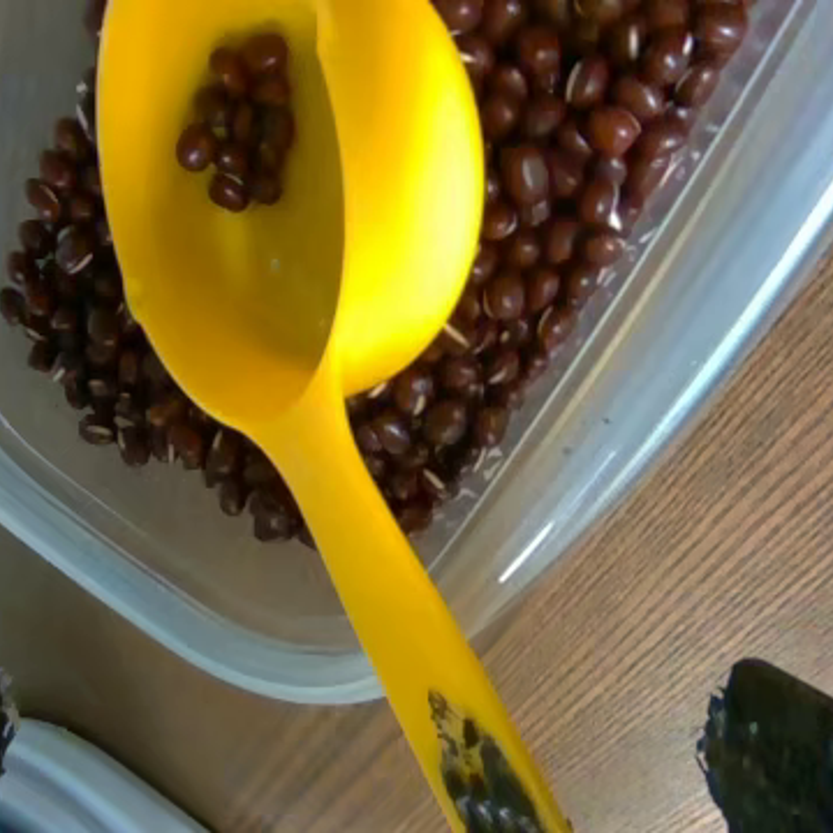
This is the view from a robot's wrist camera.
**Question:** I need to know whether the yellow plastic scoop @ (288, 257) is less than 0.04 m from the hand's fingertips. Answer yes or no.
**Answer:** No

